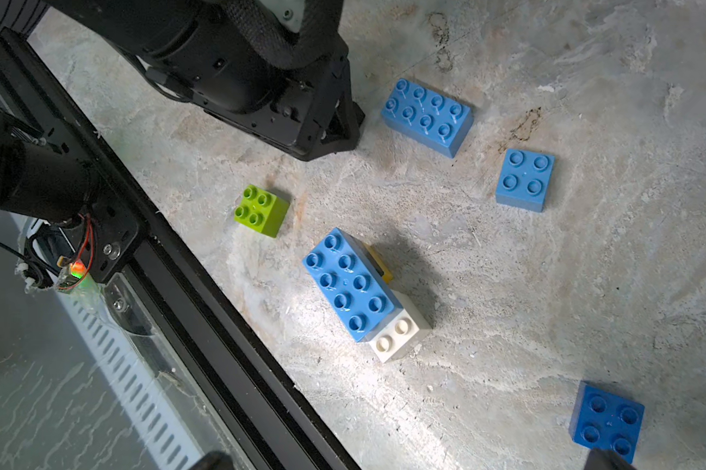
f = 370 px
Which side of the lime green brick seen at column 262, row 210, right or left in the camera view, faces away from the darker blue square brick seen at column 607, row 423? left
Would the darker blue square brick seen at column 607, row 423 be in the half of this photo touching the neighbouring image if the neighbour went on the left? no
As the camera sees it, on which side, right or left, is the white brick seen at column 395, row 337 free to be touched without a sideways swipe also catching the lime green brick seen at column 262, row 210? right
